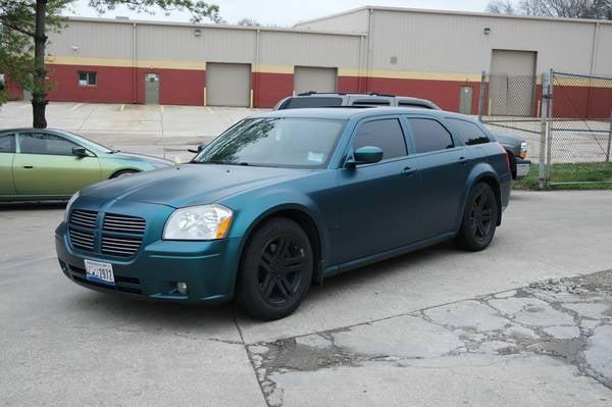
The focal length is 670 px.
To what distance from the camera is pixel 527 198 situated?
40.7ft

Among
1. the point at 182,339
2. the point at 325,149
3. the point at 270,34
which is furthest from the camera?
the point at 270,34

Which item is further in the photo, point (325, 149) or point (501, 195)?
point (501, 195)

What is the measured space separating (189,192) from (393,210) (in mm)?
1989

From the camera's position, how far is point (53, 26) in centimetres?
1672

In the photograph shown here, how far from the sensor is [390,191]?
6.00 metres

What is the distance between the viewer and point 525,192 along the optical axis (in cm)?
1336

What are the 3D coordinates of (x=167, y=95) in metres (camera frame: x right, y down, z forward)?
(-8.18, -6.40, 39.69)

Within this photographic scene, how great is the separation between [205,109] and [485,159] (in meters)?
32.4

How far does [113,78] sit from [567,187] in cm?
3072

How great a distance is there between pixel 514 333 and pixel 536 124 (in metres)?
33.4

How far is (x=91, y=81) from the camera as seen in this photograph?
39.2 metres

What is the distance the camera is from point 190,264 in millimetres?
4547

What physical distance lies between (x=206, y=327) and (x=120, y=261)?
778 millimetres

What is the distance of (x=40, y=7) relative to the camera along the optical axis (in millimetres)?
14031

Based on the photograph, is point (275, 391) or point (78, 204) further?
point (78, 204)

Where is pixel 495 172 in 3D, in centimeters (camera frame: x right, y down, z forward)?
(213, -34, 755)

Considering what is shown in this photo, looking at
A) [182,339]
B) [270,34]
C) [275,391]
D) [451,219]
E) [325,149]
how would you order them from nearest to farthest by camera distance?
[275,391]
[182,339]
[325,149]
[451,219]
[270,34]

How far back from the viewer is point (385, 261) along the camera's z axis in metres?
6.92

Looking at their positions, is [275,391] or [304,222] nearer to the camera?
[275,391]

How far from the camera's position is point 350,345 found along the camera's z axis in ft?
14.9

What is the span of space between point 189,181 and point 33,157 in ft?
20.6

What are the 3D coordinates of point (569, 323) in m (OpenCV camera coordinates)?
(1.99, 0.91, 5.06)
